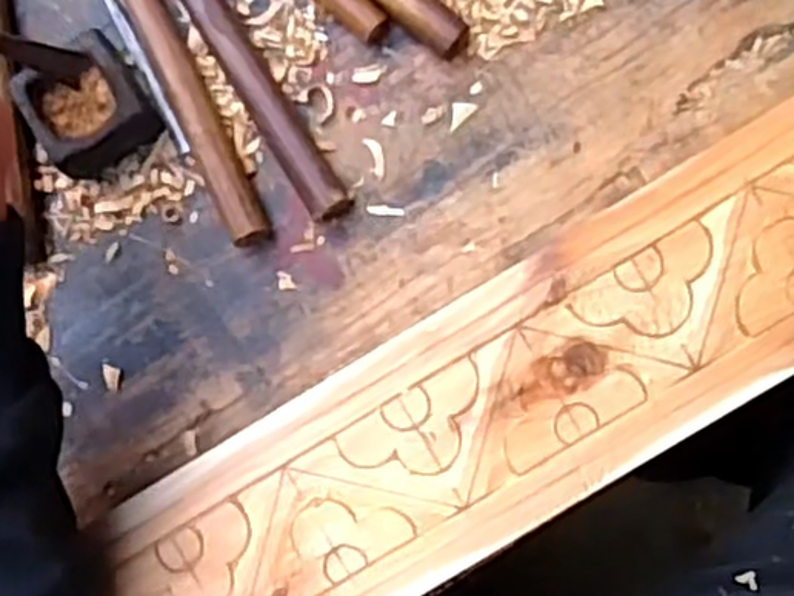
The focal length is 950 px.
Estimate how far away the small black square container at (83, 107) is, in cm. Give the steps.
Endpoints: (79, 39), (146, 154)
Actual size ≈ 5.7 cm
Size in the image = √((146 - 79)² + (154 - 39)²) = 133 px
Depth = focal length × actual size / size in the image = 950 × 5.7 / 133 = 40.7 cm
